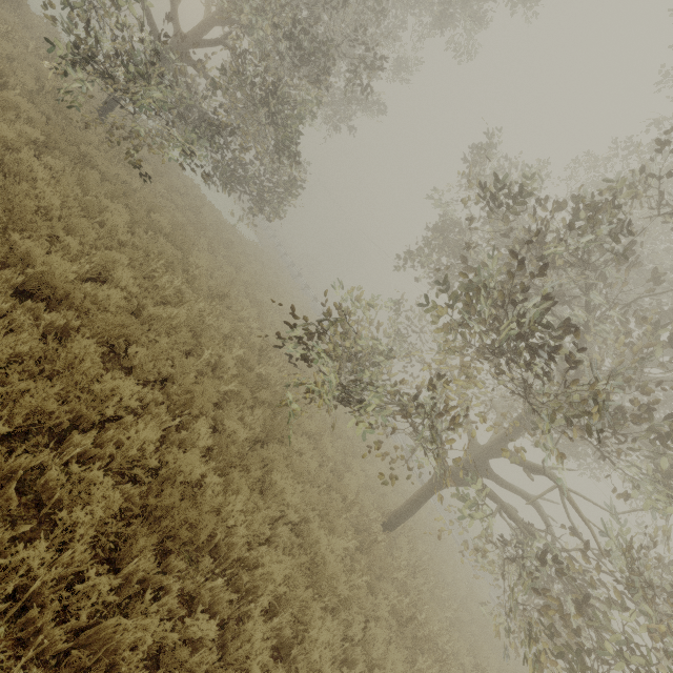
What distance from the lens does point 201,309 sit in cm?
854

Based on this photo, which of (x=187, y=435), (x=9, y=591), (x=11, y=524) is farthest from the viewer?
(x=187, y=435)

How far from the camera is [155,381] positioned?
5840 mm

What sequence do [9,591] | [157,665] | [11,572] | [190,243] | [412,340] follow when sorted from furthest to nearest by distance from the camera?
1. [412,340]
2. [190,243]
3. [157,665]
4. [11,572]
5. [9,591]

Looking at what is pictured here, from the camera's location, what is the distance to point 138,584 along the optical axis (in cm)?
342

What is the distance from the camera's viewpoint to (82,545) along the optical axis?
10.2ft

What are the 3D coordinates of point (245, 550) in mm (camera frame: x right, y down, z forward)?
(-1281, 3013, 4738)

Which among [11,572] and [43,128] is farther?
[43,128]

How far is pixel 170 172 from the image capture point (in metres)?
15.9

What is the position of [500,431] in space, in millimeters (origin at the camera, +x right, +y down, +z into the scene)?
(4487, 2612, 9234)

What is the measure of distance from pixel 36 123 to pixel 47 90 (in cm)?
258

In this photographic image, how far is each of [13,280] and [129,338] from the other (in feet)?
5.26

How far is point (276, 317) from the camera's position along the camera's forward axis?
1486 centimetres

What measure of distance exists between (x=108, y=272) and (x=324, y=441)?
6509 millimetres

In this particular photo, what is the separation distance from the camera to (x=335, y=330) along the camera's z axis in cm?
734

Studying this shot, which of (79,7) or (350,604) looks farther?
(79,7)

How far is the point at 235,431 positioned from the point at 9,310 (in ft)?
12.4

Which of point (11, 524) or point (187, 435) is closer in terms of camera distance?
point (11, 524)

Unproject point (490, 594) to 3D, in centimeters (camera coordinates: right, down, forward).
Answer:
(768, 1286, 1677)

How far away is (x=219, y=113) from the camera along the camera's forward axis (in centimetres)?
840

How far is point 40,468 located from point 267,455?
143 inches

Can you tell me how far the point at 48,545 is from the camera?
3.05m
